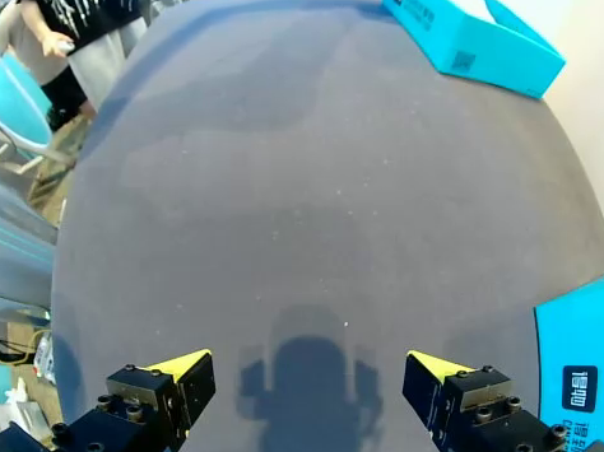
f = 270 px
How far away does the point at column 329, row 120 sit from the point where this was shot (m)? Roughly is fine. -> 0.33
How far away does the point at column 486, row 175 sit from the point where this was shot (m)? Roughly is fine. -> 0.30
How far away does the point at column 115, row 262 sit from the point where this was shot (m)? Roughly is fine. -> 0.26
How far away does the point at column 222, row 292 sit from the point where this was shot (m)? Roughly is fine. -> 0.25
